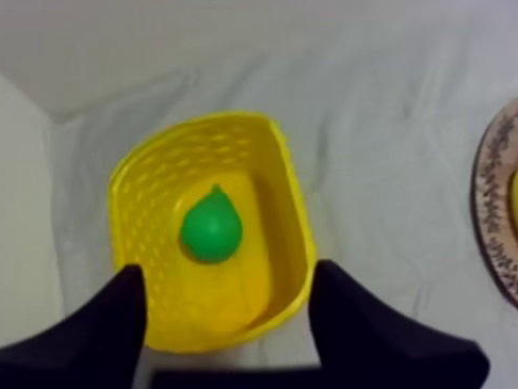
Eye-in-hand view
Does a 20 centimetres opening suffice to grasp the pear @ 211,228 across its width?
Yep.

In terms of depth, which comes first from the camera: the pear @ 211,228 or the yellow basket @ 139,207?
The pear.

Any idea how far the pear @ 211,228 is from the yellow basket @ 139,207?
~11.1 centimetres.

